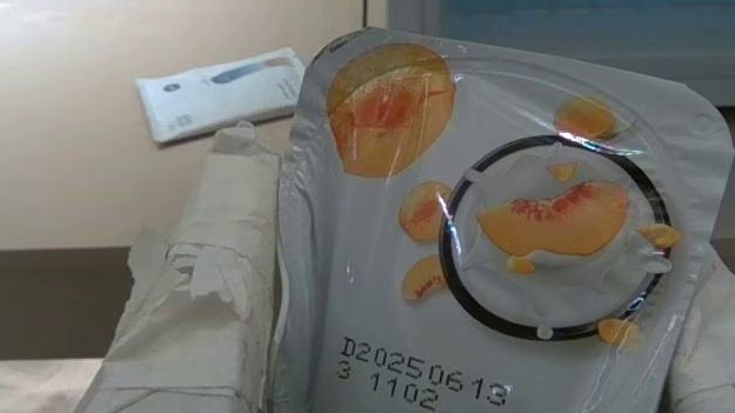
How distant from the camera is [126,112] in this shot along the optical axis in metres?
0.558

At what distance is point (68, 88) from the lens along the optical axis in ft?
1.935

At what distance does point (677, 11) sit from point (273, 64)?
29.4 cm

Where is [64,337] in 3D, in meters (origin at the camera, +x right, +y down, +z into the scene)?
(-0.192, 0.082, 0.480)

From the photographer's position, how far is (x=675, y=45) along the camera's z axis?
496 millimetres

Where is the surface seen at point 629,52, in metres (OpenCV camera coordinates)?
(0.167, -0.098, 0.491)

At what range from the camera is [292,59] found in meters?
0.603

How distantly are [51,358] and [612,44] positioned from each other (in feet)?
1.366

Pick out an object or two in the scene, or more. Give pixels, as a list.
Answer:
- cup [489,295]

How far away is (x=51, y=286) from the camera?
0.451 meters

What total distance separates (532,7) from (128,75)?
1.024 feet

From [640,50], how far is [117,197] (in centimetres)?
34.3

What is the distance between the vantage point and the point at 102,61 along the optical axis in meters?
0.627

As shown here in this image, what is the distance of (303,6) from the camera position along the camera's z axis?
2.303 feet

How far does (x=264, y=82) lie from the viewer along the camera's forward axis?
0.570 meters
